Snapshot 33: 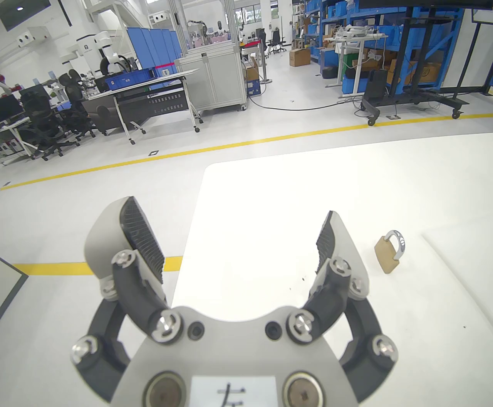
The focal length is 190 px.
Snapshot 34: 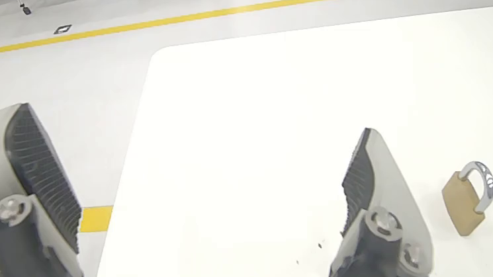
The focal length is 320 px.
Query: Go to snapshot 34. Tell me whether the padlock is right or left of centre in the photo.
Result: right
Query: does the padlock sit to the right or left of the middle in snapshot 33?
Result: right
